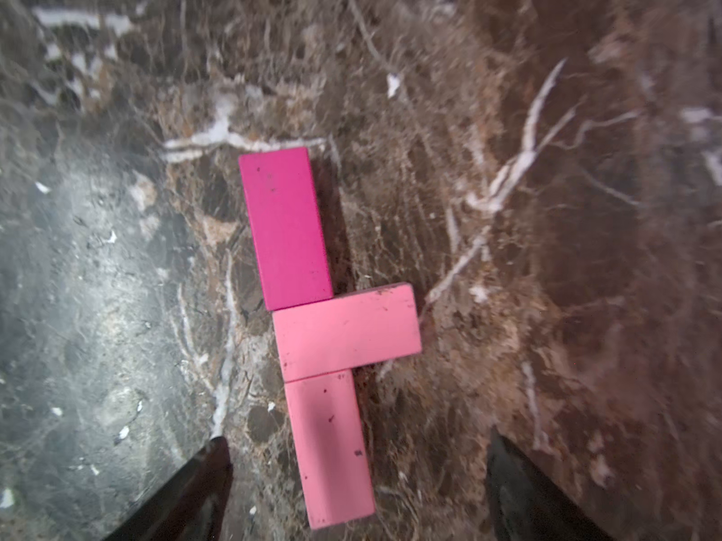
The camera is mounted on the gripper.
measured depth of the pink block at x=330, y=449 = 13.0 centimetres.
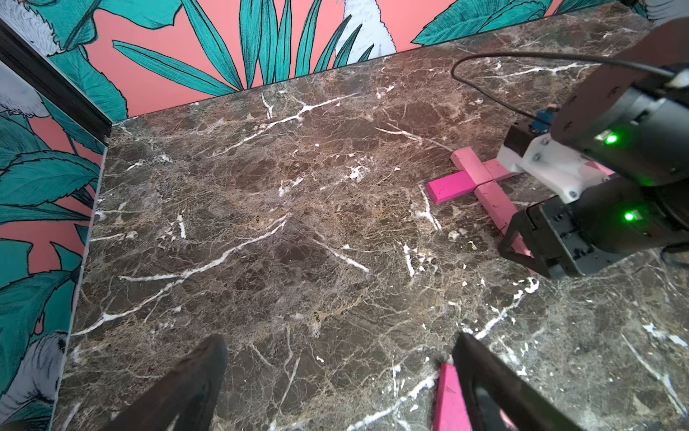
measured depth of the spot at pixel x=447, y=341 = 26.9 centimetres.
